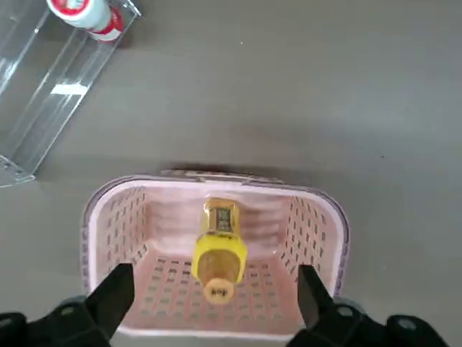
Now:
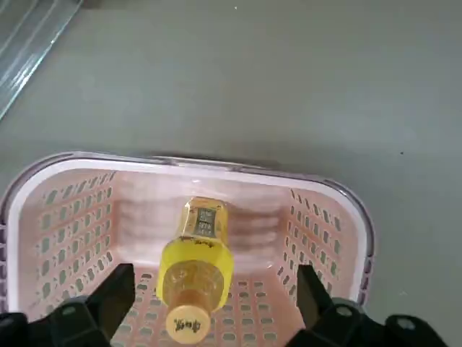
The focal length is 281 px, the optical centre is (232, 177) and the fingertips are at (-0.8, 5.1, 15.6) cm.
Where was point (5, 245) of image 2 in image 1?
[86, 241]
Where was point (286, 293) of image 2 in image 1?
[288, 273]
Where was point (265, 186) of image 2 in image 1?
[269, 192]
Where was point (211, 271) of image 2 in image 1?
[232, 256]
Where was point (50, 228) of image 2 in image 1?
[110, 228]
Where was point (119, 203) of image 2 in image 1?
[150, 204]
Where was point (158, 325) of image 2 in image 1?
[189, 297]
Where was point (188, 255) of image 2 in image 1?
[214, 245]
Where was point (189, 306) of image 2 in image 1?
[219, 280]
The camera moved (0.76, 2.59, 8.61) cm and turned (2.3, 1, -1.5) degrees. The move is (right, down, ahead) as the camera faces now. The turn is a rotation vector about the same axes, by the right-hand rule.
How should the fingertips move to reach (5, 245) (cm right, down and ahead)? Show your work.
Same point in image 1: (86, 241)
Lens distortion: small
Corrected for the turn = (86, 241) rotated by (-2.3, -1, 1.5) degrees = (76, 250)
Shift in x = 76 - 5 = 71 px
Pixels from centre = 76 - 232 = -156 px
Depth = (focal length * move right - pixels from centre * move ahead) / shift = (281 * 0.76 - (-156) * 8.61) / 71 = (213.56 - (-1343.16)) / 71 = 1556.72 / 71 = 21.9 cm
Right of the camera: about -17.9 cm
Down from the camera: about 5.3 cm
From the fingertips = (right, down, depth) - fingertips = (-17.9, 5.3, 21.9) - (-0.8, 5.1, 15.6) = (-17.1, 0.2, 6.3) cm
Would the fingertips close on that exact spot? no
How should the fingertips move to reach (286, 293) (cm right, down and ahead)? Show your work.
Same point in image 1: (288, 273)
Lens distortion: small
Corrected for the turn = (288, 273) rotated by (-2.3, -1, 1.5) degrees = (281, 287)
Shift in y = 287 - 293 = -6 px, too small to triangulate
Depth: about 34.8 cm
Right of the camera: about 6.8 cm
Down from the camera: about 14.5 cm
From the fingertips = (right, down, depth) - fingertips = (6.8, 14.5, 34.8) - (-0.8, 5.1, 15.6) = (7.6, 9.4, 19.2) cm
Would the fingertips close on that exact spot? no
